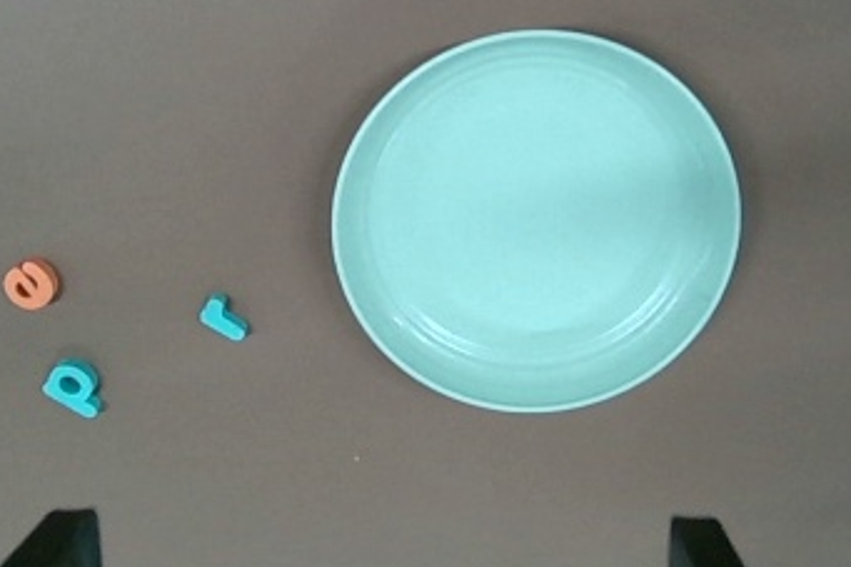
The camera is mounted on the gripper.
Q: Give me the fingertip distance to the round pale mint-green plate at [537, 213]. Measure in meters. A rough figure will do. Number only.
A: 0.33
